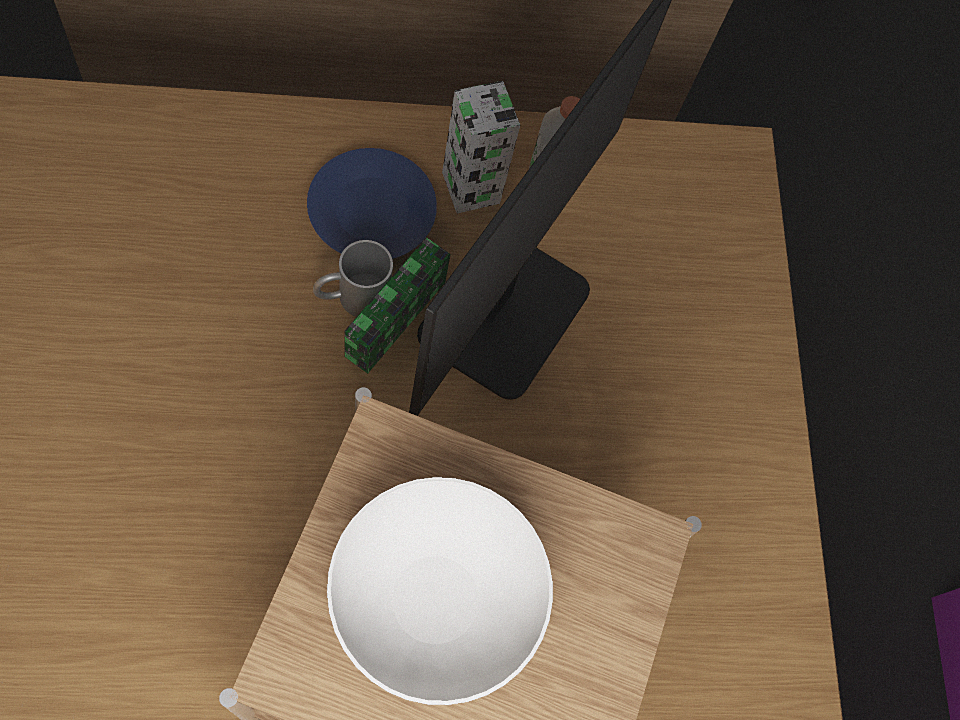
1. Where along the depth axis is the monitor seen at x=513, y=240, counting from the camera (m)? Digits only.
1.18
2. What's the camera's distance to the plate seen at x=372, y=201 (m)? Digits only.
1.55
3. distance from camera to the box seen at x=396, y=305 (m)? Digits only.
1.40
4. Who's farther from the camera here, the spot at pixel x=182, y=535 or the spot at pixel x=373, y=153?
spot at pixel x=373, y=153
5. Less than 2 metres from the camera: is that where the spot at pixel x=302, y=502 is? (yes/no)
yes
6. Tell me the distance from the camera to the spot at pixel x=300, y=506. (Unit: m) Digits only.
1.38
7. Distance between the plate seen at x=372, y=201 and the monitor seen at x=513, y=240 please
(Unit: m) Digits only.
0.43
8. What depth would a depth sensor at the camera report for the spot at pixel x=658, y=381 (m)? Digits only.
1.50
